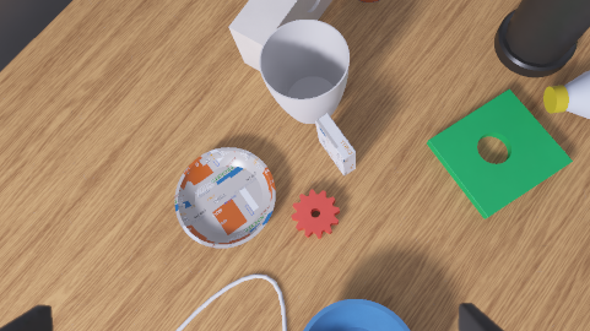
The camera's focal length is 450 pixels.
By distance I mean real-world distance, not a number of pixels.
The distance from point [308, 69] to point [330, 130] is 0.116 metres.
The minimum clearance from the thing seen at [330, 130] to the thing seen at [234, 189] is 0.069 metres.
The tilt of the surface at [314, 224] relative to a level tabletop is 2°.
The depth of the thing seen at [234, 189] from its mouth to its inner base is 0.016 metres.
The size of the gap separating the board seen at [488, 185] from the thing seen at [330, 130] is 0.089 metres.
